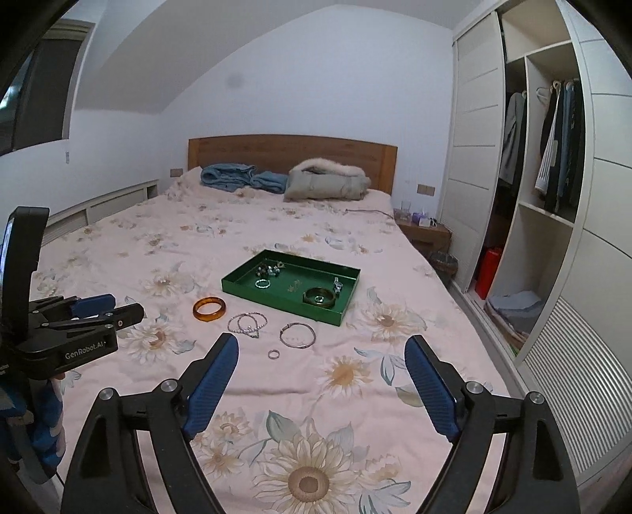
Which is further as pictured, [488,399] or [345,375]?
[345,375]

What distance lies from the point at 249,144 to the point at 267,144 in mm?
163

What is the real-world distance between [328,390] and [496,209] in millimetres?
1518

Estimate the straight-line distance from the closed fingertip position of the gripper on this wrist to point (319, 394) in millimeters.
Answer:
258

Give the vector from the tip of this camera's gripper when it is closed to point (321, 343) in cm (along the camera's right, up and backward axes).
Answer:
(-0.1, -10.2, -31.3)

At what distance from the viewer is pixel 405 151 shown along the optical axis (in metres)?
1.806

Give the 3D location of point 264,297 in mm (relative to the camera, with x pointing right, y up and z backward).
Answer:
(-126, -62, -529)

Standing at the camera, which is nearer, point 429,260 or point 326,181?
point 326,181

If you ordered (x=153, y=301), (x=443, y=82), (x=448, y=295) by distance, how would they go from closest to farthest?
(x=153, y=301)
(x=448, y=295)
(x=443, y=82)

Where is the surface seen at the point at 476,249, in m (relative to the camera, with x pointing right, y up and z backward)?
(1.029, 0.135, -1.380)

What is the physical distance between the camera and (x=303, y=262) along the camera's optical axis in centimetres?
71.3

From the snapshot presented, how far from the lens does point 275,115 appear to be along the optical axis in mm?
1738

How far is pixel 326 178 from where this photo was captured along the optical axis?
1.503 metres

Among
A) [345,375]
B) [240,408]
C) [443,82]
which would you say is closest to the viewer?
[240,408]

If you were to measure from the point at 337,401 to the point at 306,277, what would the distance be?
1.273 ft

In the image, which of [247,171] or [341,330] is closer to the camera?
[341,330]

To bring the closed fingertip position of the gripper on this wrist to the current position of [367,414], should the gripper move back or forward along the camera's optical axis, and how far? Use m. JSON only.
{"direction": "forward", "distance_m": 0.176}

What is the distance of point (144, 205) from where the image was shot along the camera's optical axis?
1278 mm

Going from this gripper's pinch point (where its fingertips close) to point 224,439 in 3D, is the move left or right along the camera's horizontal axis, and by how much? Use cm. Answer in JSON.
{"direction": "left", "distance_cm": 12.9}

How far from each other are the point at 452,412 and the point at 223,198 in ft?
5.673

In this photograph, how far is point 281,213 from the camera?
1283 mm

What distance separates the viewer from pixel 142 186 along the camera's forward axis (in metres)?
1.804

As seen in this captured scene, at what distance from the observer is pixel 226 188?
161.3cm

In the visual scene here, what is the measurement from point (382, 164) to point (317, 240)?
4.182 ft

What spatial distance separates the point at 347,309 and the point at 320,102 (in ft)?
6.094

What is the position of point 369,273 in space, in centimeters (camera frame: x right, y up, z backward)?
(14.2, -1.2, -71.8)

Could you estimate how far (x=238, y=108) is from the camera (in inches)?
67.31
